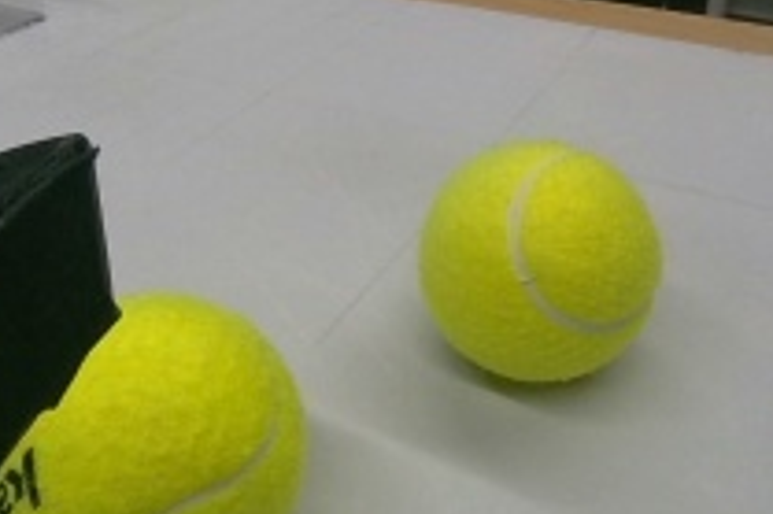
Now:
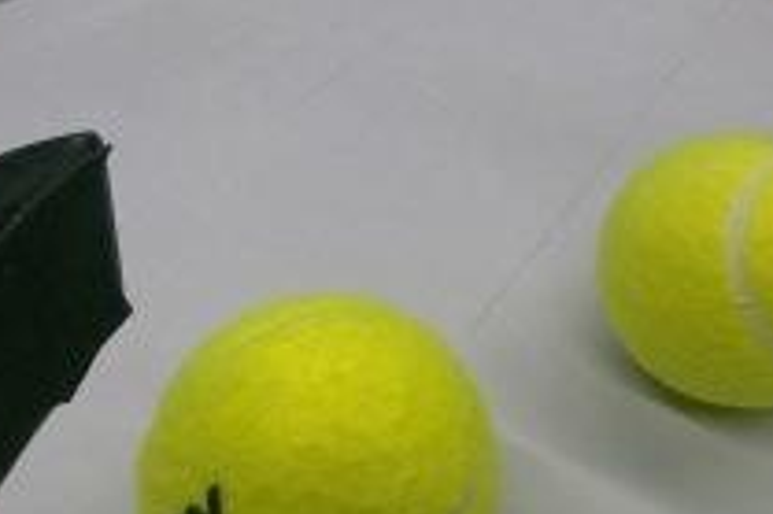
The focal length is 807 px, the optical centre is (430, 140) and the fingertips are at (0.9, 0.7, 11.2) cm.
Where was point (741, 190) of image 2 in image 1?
[520, 185]
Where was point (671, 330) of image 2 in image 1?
[470, 312]
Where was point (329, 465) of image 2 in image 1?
[127, 421]
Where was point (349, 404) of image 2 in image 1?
[148, 372]
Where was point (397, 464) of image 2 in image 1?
[190, 418]
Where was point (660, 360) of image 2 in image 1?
[468, 342]
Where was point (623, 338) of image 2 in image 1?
[441, 328]
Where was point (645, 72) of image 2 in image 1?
[503, 107]
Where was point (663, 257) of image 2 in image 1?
[459, 248]
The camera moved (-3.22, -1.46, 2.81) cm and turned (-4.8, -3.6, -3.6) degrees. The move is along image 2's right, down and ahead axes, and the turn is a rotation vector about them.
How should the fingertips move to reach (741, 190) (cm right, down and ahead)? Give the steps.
Same point in image 1: (520, 185)
Lens distortion: small
With the camera's turn undone = (520, 185) rotated by (4.8, 3.6, 3.6) degrees = (571, 125)
Parallax in x = 571 - 741 = -170 px
Pixels from centre = 571 - 430 = 141 px
Depth = (focal length · move right - pixels from centre · move ahead) / parallax = (807 · (-3.22) - 141 · 2.81) / (-170) = (-2598.54 - 396.21) / (-170) = -2994.75 / (-170) = 17.6 cm
Right of the camera = (x - centre x) · depth / focal length = (741 - 430) · 17.6 / 807 = 6.8 cm
Down from the camera = (y - centre y) · depth / focal length = (190 - 140) · 17.6 / 807 = 1.1 cm
Offset = (right, down, depth) - fingertips = (6.8, 1.1, 17.6) - (0.9, 0.7, 11.2) = (5.9, 0.4, 6.4) cm
Would the fingertips close on that exact spot? no
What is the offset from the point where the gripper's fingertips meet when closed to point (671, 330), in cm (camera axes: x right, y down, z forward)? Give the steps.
Same point in image 1: (470, 312)
Lens distortion: small
With the camera's turn undone = (470, 312) rotated by (4.8, 3.6, 3.6) degrees = (511, 247)
Parallax in x = 511 - 671 = -160 px
Pixels from centre = 511 - 430 = 81 px
Depth = (focal length · move right - pixels from centre · move ahead) / parallax = (807 · (-3.22) - 81 · 2.81) / (-160) = (-2598.54 - 227.61) / (-160) = -2826.15 / (-160) = 17.7 cm
Right of the camera = (x - centre x) · depth / focal length = (671 - 430) · 17.7 / 807 = 5.3 cm
Down from the camera = (y - centre y) · depth / focal length = (330 - 140) · 17.7 / 807 = 4.2 cm
Offset = (right, down, depth) - fingertips = (5.3, 4.2, 17.7) - (0.9, 0.7, 11.2) = (4.4, 3.5, 6.5) cm
Would the fingertips close on that exact spot? no
